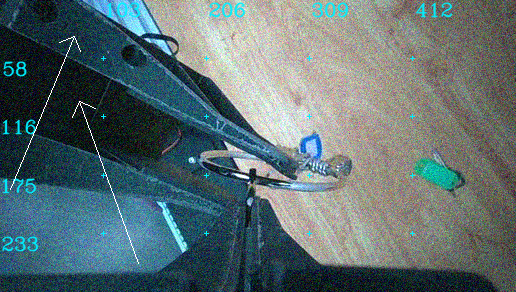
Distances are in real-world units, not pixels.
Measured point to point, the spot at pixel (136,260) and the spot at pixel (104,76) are 44.1 cm apart.
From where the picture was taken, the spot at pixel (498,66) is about 42.6 cm away.
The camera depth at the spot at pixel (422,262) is 43.4 cm.
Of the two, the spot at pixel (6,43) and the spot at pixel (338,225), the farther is the spot at pixel (338,225).
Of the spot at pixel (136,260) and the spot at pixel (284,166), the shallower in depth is the spot at pixel (284,166).
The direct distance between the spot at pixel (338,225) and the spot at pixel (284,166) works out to 33.3 cm.
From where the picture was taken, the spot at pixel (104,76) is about 15.7 cm away.
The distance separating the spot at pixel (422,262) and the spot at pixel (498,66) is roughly 24.1 cm.
